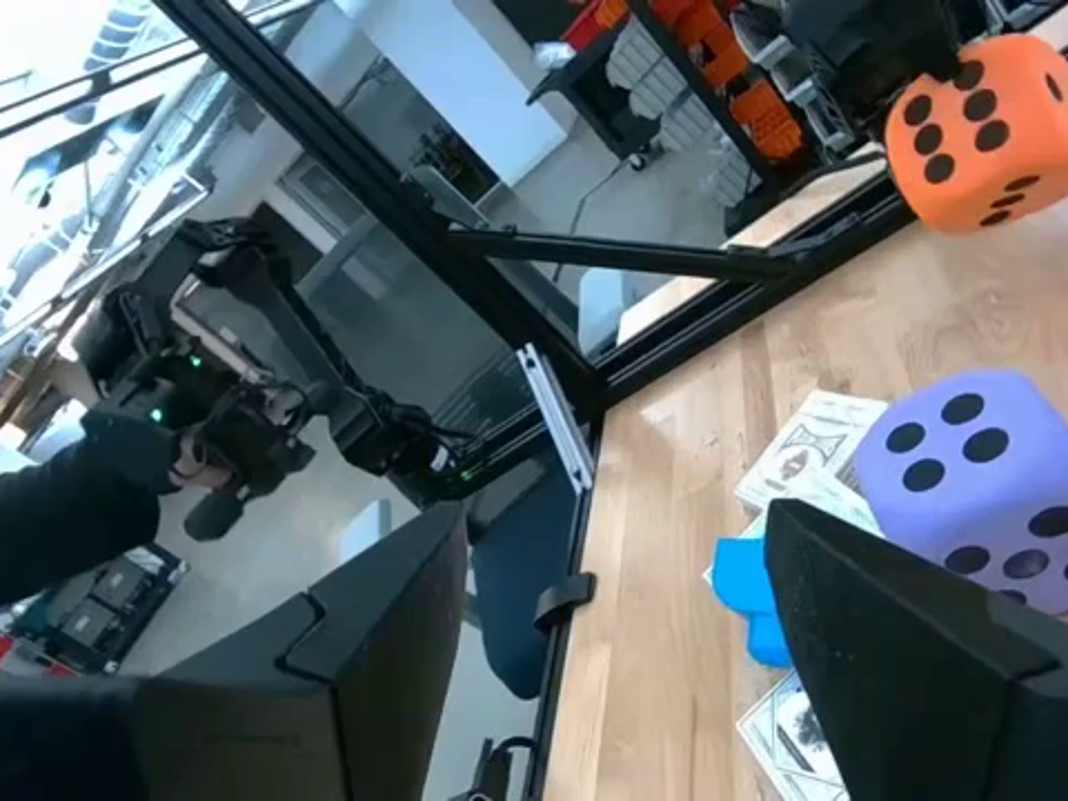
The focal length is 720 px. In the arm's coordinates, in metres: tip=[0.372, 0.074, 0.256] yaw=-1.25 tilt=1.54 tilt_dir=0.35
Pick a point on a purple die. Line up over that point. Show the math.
Purple die: pixel (993, 497)
Going straight down, the gripper lands: below the picture
Offset right in the picture ≈ 0.065 m
Offset up in the picture ≈ 0.141 m
Picture right, in the arm's axes = (cos(yaw), sin(yaw)) = (cos(-1.25), sin(-1.25)) = (0.315, -0.949)
Picture up, in the arm's axes = (-sin(yaw), cos(yaw)) = (0.949, 0.315)
Move = offset right × picture right + offset up × picture up = 0.065 × (0.315, -0.949) + 0.141 × (0.949, 0.315) = (0.154, -0.017) m
New position = tip + move = (0.372, 0.074) + (0.154, -0.017) = (0.526, 0.057) m
Distance to move = √(0.154² + (-0.017)²) = 0.155 m
Lined up before moving (within 0.02 m)? 0.155 ≥ 0.02, so no
